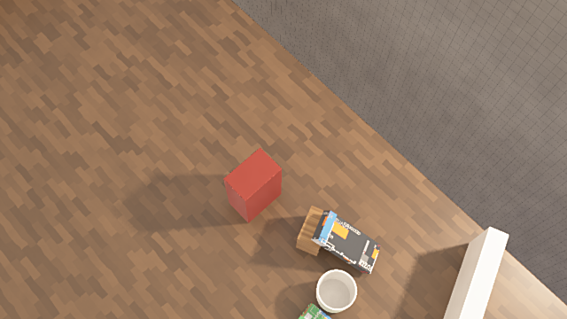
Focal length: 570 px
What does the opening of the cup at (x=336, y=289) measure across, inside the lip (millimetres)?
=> 60
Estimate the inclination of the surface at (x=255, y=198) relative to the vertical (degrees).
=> 1
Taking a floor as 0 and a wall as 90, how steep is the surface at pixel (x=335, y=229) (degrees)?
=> 35
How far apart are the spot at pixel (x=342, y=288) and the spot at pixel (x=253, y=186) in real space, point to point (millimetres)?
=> 239
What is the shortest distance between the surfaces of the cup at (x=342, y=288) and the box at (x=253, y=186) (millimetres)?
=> 161
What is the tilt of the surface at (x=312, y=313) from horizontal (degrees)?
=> 0
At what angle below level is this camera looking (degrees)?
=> 68
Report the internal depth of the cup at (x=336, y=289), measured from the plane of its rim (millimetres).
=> 53
